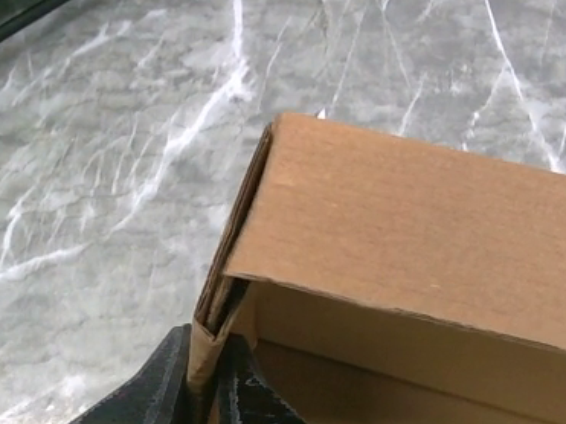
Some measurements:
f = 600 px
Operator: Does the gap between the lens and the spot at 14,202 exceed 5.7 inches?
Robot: yep
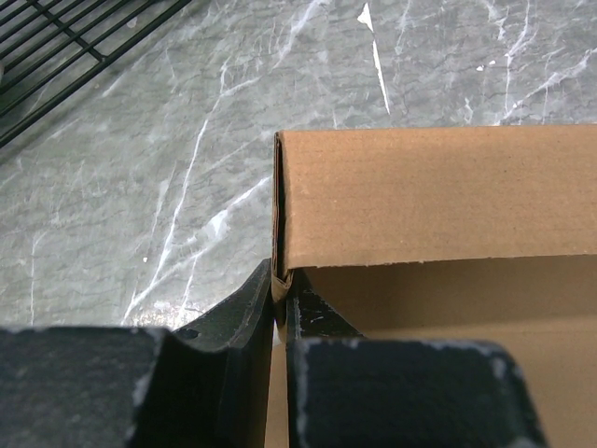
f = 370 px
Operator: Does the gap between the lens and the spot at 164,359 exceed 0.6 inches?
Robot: yep
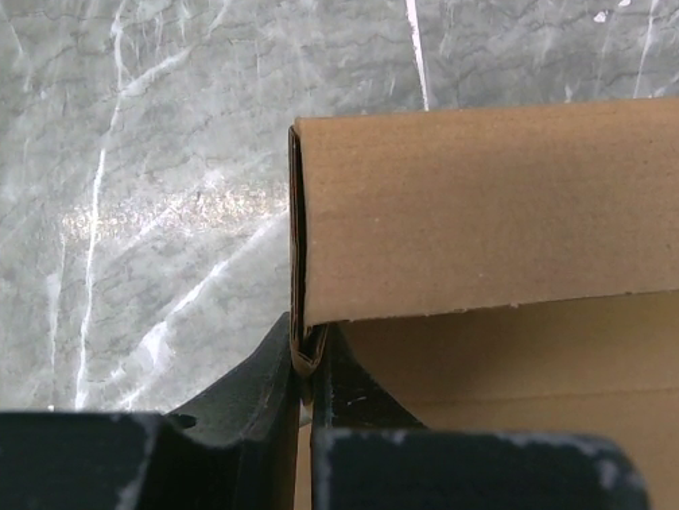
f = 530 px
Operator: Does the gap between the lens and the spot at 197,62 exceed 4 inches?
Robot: yep
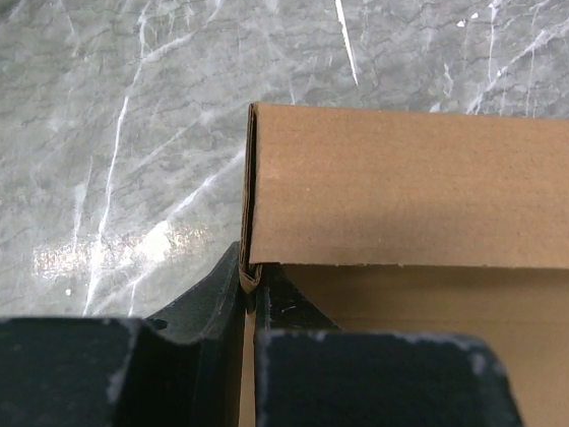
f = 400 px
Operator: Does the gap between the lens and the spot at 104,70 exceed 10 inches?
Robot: nope
